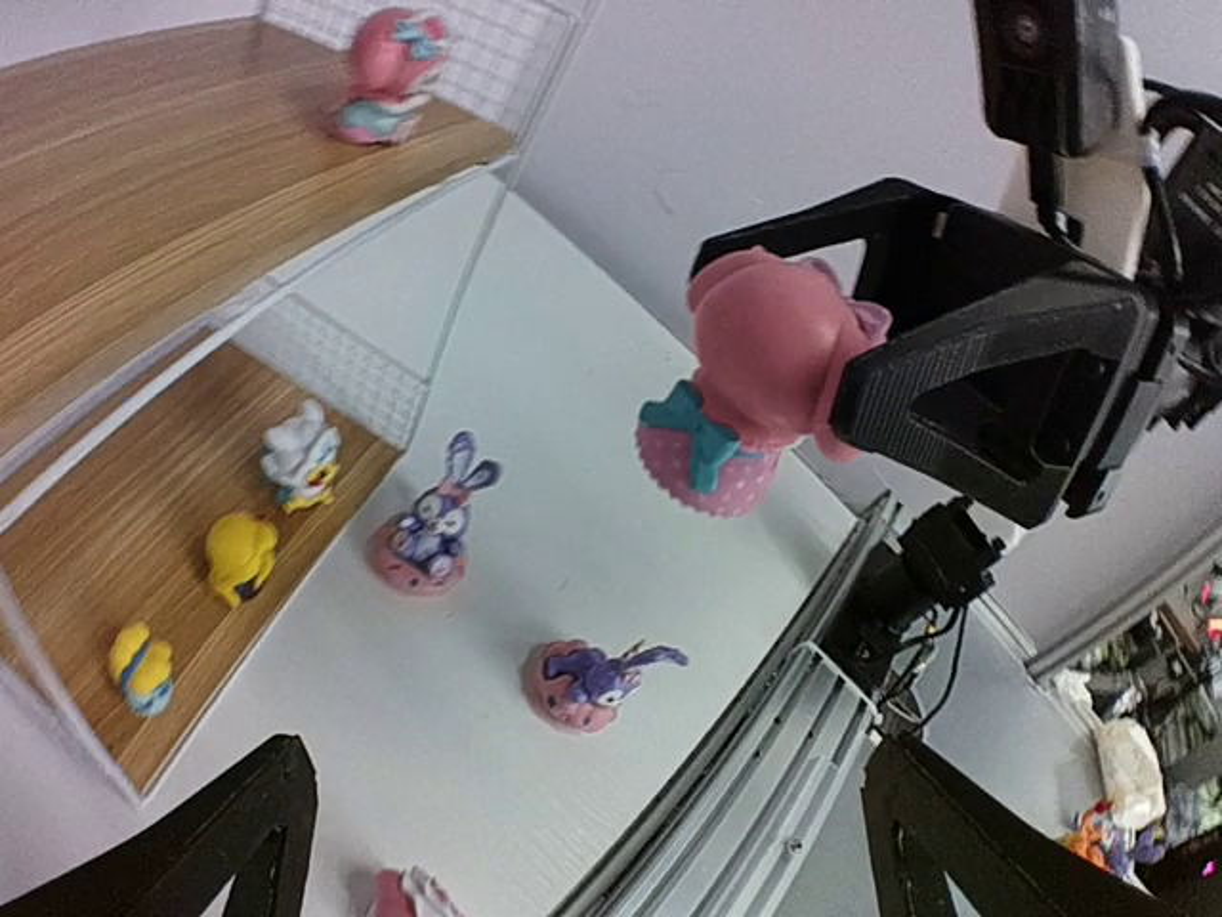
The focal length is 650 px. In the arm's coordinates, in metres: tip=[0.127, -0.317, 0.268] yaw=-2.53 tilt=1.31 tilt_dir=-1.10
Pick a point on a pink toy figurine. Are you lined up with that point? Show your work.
Pink toy figurine: at (396, 56)
Where the gripper would land if lowered straight down: (345, 907)
Offset right in the picture ~ -0.098 m (measured parallel to the ground, though from here the point appears right of the landing spot)
Offset up in the picture ~ 0.204 m
Picture right, in the arm's axes = (cos(yaw), sin(yaw)) = (cos(-2.53), sin(-2.53)) = (-0.819, -0.574)
Picture up, in the arm's axes = (-sin(yaw), cos(yaw)) = (0.574, -0.819)
Move = offset right * picture right + offset up * picture up = -0.098 * (-0.819, -0.574) + 0.204 * (0.574, -0.819) = (0.197, -0.111) m
Goal = tip + move = (0.127, -0.317) + (0.197, -0.111) = (0.324, -0.428) m
Length of the move = sqrt(0.197**2 + (-0.111)**2) = 0.226 m
Lined up (within 0.02 m)? 0.226 >= 0.02, so no
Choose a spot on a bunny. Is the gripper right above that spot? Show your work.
Bunny: at (298, 463)
Where the gripper would land if lowered straight down: (345, 907)
Offset right in the picture ~ -0.086 m
Offset up in the picture ~ 0.213 m
Picture right, in the arm's axes = (cos(yaw), sin(yaw)) = (cos(-2.53), sin(-2.53)) = (-0.819, -0.574)
Picture up, in the arm's axes = (-sin(yaw), cos(yaw)) = (0.574, -0.819)
Move = offset right * picture right + offset up * picture up = -0.086 * (-0.819, -0.574) + 0.213 * (0.574, -0.819) = (0.193, -0.125) m
Goal = tip + move = (0.127, -0.317) + (0.193, -0.125) = (0.320, -0.442) m
Length of the move = sqrt(0.193**2 + (-0.125)**2) = 0.230 m
Lined up (within 0.02 m)? 0.230 >= 0.02, so no
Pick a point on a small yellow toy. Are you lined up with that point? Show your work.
Small yellow toy: at (239, 545)
Where the gripper would land if lowered straight down: (345, 907)
Offset right in the picture ~ -0.098 m
Offset up in the picture ~ 0.151 m
Picture right, in the arm's axes = (cos(yaw), sin(yaw)) = (cos(-2.53), sin(-2.53)) = (-0.819, -0.574)
Picture up, in the arm's axes = (-sin(yaw), cos(yaw)) = (0.574, -0.819)
Move = offset right * picture right + offset up * picture up = -0.098 * (-0.819, -0.574) + 0.151 * (0.574, -0.819) = (0.167, -0.067) m
Goal = tip + move = (0.127, -0.317) + (0.167, -0.067) = (0.294, -0.384) m
Length of the move = sqrt(0.167**2 + (-0.067)**2) = 0.180 m
Lined up (within 0.02 m)? 0.180 >= 0.02, so no
